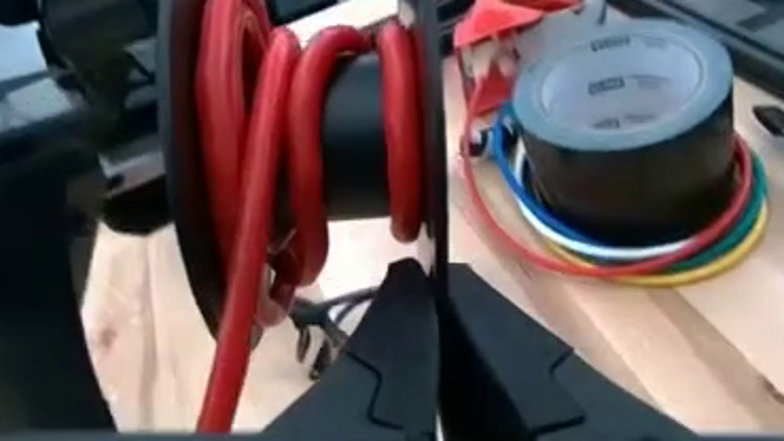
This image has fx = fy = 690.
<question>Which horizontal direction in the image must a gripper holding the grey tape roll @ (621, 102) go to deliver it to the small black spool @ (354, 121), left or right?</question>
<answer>Left</answer>
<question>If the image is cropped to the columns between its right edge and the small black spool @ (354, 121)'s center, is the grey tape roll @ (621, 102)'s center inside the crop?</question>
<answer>Yes</answer>
